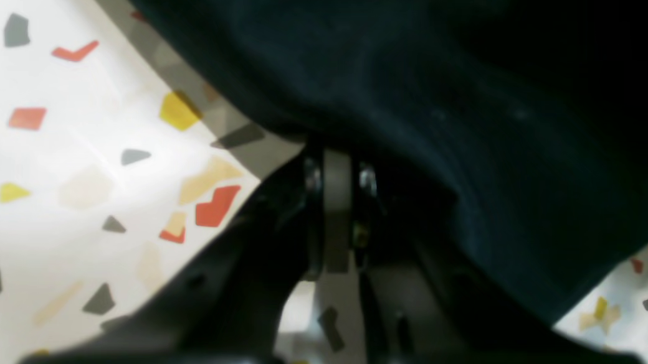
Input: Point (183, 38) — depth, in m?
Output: About 0.101m from the camera.
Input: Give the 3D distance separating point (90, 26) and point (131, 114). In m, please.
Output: 0.028m or so.
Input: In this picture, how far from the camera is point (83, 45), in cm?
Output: It's 10.0cm away.
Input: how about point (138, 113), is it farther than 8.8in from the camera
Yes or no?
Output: no
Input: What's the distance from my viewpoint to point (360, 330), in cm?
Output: Maybe 11.7cm.
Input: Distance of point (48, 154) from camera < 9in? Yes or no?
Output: yes
